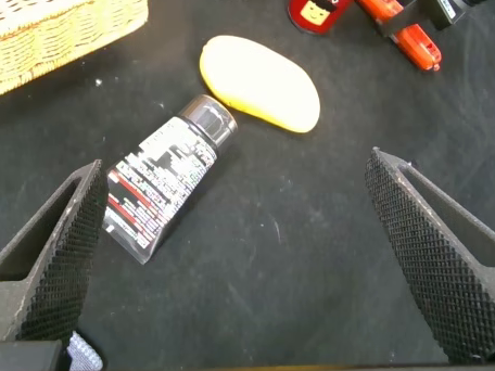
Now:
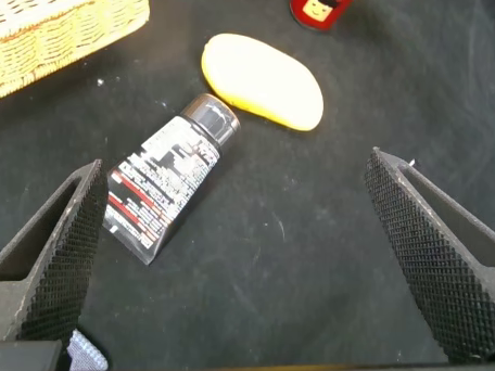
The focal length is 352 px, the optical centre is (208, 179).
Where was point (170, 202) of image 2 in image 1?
[167, 202]
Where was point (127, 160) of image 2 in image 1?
[124, 159]
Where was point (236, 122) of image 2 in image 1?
[233, 123]
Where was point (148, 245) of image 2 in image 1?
[144, 245]
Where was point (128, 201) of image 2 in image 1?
[125, 200]
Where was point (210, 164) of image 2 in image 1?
[206, 165]
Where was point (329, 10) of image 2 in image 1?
[326, 14]
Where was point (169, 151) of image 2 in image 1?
[167, 151]
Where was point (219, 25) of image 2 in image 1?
[217, 27]
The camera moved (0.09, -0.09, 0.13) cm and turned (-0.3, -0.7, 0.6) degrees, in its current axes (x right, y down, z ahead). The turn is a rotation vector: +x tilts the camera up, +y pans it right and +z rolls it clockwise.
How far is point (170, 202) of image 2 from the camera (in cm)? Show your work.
In image 1: (167, 202)
Lens distortion: small
Corrected for the turn = (167, 202) rotated by (0.3, 0.7, -0.6) degrees = (172, 201)
Shift in x = 172 − 170 = 2 px, too small to triangulate
Estimated depth ≈ 26.2 cm
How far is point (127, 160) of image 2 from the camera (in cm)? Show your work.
In image 1: (124, 159)
Lens distortion: small
Corrected for the turn = (124, 159) rotated by (0.3, 0.7, -0.6) degrees = (128, 158)
Shift in y = 158 − 160 = -2 px, too small to triangulate
Estimated depth ≈ 26.5 cm
